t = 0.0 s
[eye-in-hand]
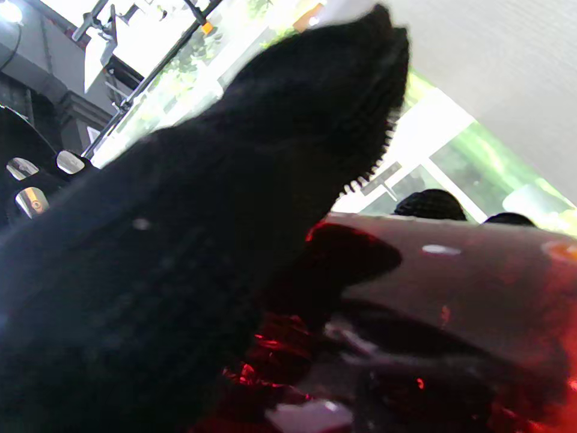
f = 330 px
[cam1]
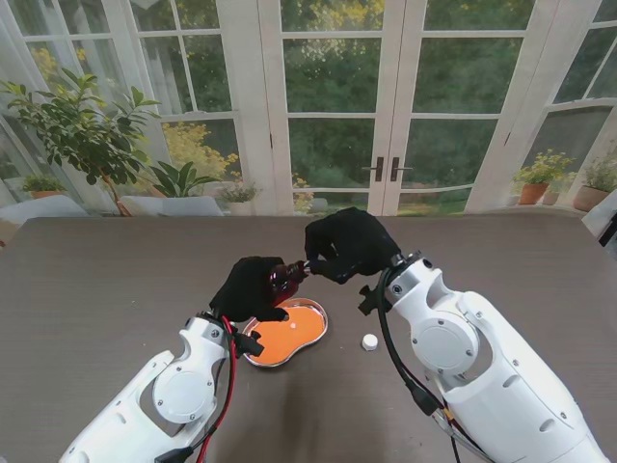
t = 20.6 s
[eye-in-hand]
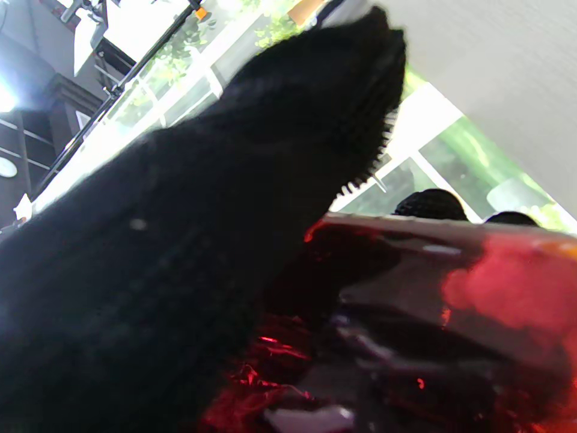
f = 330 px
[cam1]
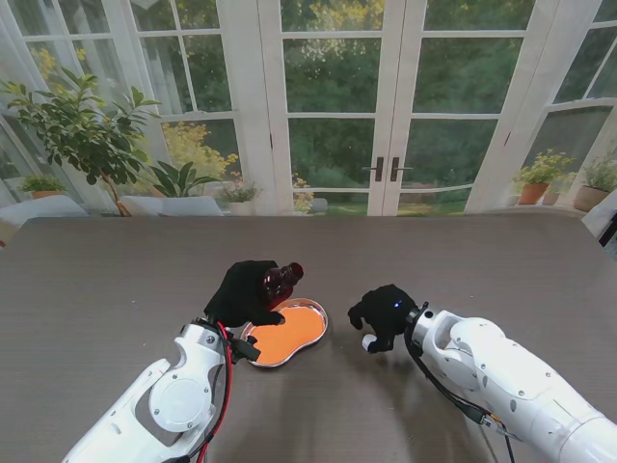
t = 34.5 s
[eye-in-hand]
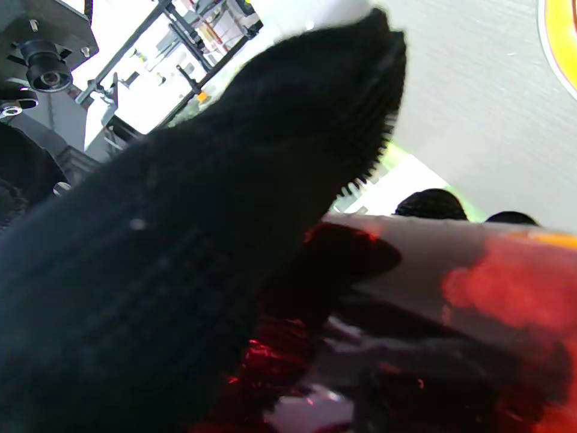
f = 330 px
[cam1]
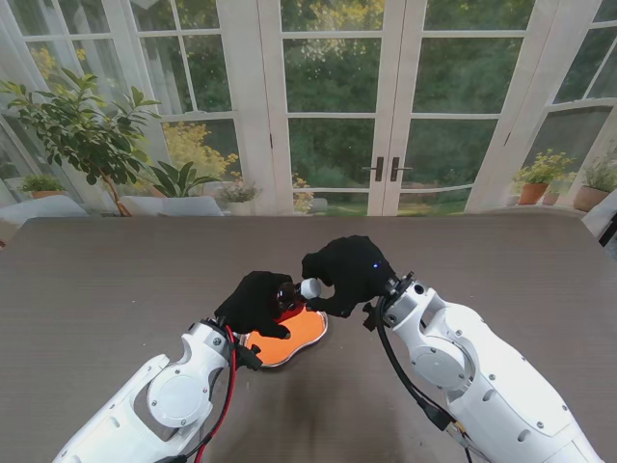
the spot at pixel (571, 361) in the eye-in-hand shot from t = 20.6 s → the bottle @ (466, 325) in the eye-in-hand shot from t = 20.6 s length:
23 mm
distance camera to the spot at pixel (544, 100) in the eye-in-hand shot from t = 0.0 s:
336 mm
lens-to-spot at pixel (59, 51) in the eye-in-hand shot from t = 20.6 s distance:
3273 mm
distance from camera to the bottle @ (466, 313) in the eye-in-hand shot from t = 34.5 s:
81 mm
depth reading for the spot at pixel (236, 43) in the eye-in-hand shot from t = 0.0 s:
866 mm
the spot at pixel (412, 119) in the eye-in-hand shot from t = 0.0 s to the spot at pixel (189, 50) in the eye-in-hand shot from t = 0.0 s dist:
726 mm
